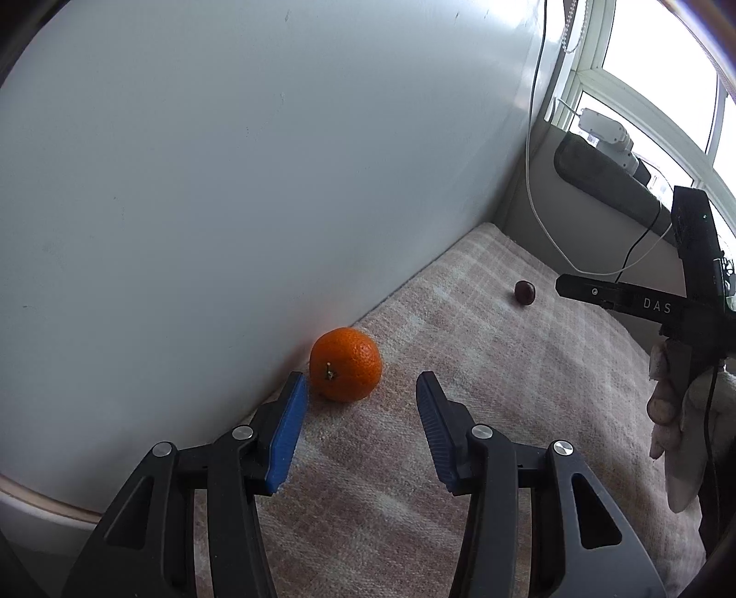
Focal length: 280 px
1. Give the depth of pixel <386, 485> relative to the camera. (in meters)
Its depth is about 0.111 metres.
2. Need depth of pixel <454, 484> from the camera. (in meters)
It's roughly 0.061 metres from the lens.
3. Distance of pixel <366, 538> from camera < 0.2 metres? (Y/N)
Y
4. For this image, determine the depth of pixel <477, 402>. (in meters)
About 0.153 metres from the camera.
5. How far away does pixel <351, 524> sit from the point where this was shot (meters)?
About 0.095 metres from the camera.
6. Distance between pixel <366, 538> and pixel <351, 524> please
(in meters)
Around 0.010 metres.
